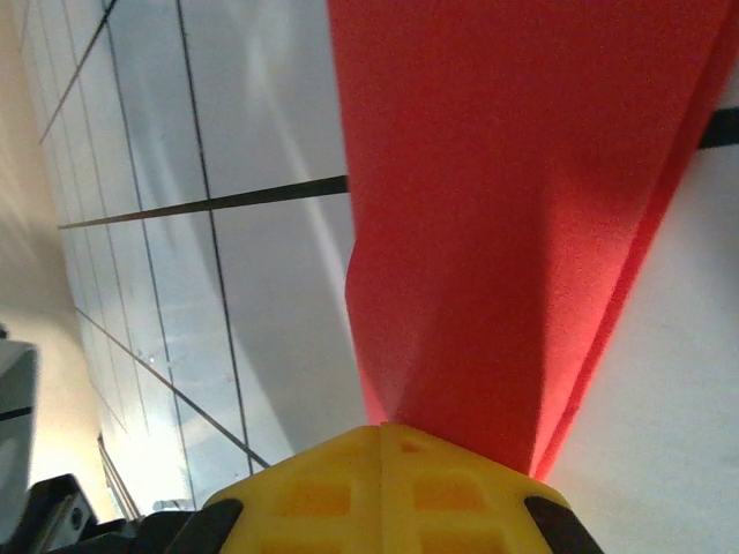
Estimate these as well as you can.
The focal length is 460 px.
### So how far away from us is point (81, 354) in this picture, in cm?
63.9 cm

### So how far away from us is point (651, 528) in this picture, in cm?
6.5 cm

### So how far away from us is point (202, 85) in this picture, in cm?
15.4 cm

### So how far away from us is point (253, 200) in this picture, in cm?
14.1 cm

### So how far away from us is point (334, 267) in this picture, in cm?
11.4 cm

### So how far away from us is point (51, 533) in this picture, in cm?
12.1 cm

